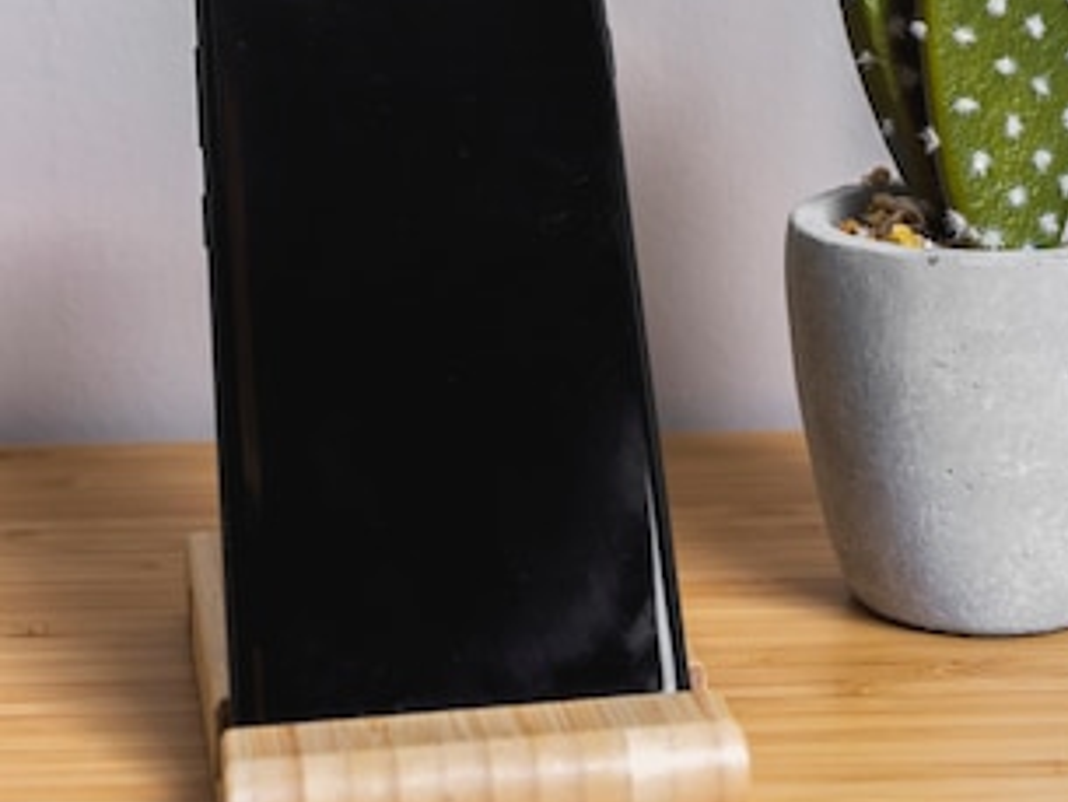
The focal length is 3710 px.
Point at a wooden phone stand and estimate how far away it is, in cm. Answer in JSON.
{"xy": [456, 765], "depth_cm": 62.8}
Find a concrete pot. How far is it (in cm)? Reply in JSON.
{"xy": [989, 415], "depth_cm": 70.3}
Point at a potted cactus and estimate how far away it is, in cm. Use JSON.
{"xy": [985, 138], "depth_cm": 70.6}
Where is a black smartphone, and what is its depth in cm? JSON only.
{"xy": [428, 316], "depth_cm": 68.7}
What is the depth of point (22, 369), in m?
0.834
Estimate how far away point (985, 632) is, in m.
0.714
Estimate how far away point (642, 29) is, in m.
0.838
